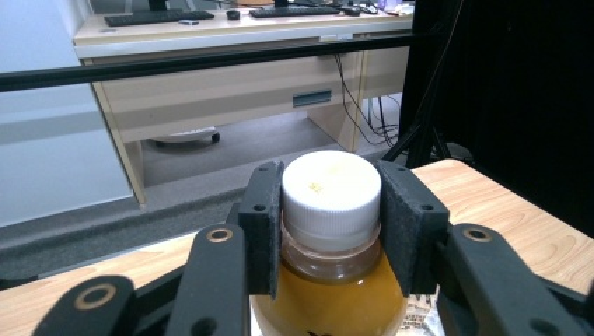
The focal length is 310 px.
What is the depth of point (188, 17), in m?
1.334
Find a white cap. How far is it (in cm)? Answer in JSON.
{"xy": [315, 200], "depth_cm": 8.0}
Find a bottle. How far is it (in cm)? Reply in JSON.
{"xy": [339, 298], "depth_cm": 8.1}
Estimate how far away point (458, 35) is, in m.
1.261
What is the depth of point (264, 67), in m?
1.365
